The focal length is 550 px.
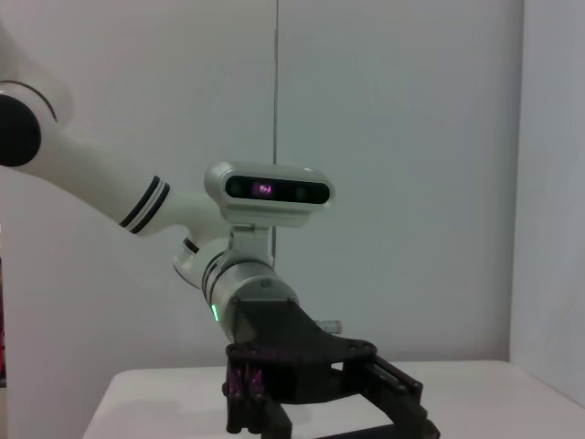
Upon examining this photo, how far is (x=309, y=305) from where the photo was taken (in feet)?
2.833

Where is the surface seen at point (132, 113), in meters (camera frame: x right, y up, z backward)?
(-0.234, 0.151, -0.783)

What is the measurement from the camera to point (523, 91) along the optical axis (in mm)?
880

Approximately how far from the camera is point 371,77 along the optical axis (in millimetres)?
841

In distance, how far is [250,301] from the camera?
0.395 metres

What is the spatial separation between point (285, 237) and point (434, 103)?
0.313m

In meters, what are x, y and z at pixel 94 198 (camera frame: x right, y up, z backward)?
(-0.169, 0.019, -0.462)

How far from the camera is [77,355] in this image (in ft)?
2.668

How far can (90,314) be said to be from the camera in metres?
0.809

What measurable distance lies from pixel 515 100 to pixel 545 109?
6.9 cm

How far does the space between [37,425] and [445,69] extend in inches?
32.00

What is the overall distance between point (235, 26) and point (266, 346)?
0.589m

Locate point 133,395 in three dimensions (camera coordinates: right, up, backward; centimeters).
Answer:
(-21.3, -22.6, -72.3)

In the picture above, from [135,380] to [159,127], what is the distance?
0.357 metres

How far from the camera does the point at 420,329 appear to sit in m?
0.911

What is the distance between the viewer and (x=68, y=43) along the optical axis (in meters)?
0.760

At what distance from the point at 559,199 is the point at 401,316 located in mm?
296

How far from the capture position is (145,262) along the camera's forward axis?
814mm
